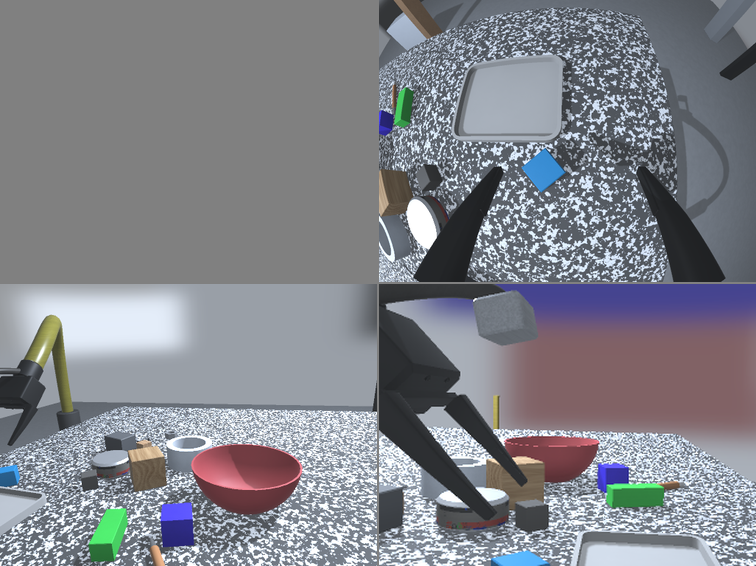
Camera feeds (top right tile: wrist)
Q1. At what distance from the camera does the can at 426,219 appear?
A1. That's 138 millimeters.

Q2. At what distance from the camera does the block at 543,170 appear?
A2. That's 156 millimeters.

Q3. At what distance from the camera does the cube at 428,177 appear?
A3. That's 156 millimeters.

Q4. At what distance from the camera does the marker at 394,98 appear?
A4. That's 206 millimeters.

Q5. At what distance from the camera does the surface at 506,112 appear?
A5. That's 199 millimeters.

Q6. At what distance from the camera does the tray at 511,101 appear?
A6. That's 203 millimeters.

